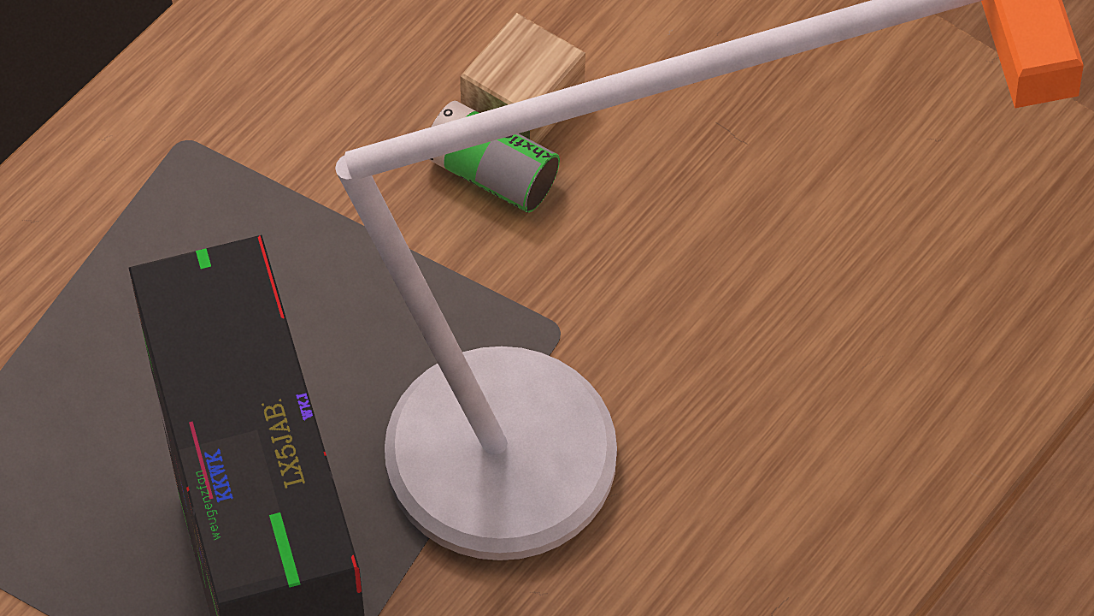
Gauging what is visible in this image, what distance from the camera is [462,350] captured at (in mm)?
1391

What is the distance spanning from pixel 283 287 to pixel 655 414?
197 millimetres

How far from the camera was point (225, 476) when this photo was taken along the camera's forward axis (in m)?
1.118

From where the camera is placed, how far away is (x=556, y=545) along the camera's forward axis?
4.366 feet

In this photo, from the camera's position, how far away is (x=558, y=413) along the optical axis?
135.4 cm

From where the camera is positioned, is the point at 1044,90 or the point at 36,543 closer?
the point at 1044,90

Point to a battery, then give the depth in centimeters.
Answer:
[502, 164], 141.2 centimeters

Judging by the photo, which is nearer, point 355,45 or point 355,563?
point 355,563

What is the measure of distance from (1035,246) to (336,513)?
0.469 m

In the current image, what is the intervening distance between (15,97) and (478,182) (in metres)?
0.720

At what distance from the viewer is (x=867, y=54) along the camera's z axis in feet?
4.874

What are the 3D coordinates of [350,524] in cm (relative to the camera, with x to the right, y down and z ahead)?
(-9.3, 10.3, 134.3)

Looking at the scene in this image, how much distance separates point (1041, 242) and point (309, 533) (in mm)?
485

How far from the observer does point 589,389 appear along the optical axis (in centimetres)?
136.2

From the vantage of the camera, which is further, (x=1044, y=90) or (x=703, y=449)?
(x=703, y=449)

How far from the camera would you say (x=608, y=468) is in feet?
4.402

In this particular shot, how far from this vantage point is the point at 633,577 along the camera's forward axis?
4.369 ft

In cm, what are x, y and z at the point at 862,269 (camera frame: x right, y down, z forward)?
(15.8, -1.9, 141.9)
